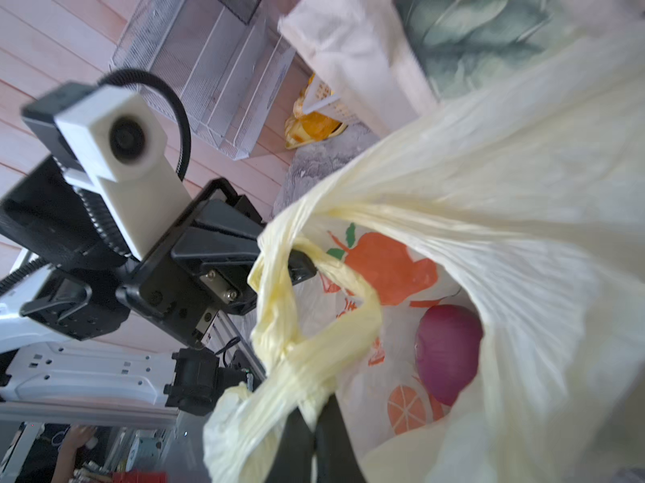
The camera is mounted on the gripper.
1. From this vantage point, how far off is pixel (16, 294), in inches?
9.9 inches
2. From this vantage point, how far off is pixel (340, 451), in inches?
2.5 inches
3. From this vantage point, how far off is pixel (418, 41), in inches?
5.9 inches
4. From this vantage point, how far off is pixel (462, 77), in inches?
6.2 inches
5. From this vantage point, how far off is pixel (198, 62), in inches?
21.9 inches
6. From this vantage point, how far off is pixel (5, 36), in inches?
19.3 inches
